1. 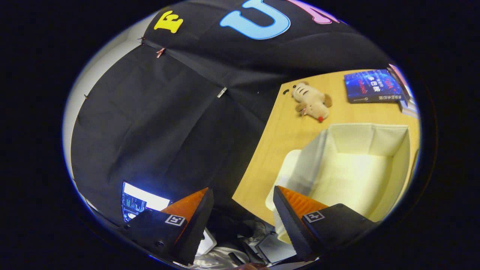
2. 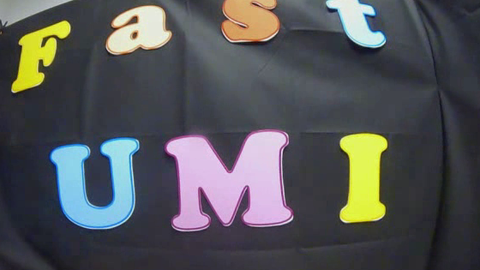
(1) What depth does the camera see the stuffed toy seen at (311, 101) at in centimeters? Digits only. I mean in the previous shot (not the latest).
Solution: 39.9
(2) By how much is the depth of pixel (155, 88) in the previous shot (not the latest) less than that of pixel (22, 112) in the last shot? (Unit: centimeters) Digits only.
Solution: 25.0
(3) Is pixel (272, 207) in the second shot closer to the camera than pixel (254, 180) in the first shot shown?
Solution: No
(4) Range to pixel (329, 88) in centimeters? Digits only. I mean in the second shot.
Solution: 90.5
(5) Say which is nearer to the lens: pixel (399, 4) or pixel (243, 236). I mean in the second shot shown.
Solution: pixel (243, 236)
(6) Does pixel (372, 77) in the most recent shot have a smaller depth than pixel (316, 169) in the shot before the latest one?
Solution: No
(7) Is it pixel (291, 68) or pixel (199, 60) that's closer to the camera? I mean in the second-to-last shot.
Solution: pixel (291, 68)
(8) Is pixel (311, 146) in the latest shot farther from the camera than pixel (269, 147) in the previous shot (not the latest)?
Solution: Yes
